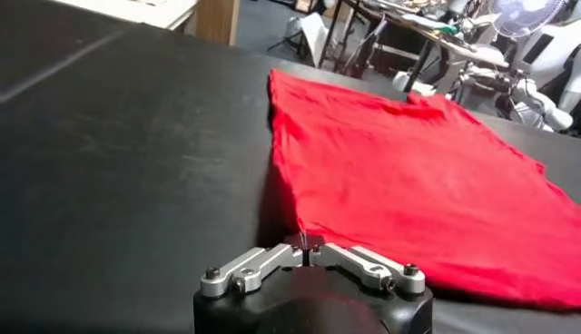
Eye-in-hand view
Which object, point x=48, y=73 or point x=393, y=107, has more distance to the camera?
point x=393, y=107

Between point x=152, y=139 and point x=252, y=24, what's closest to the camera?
point x=152, y=139

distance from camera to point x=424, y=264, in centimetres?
28.2 cm

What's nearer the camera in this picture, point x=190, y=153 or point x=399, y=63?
point x=190, y=153

